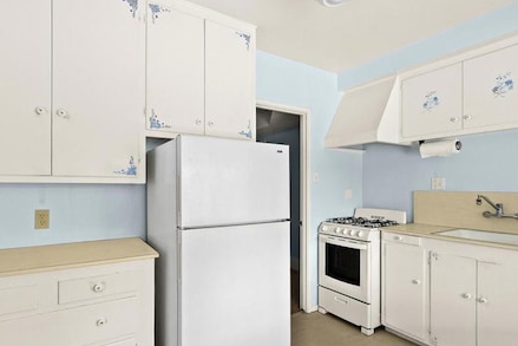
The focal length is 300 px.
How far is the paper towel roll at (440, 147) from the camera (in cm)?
262.6
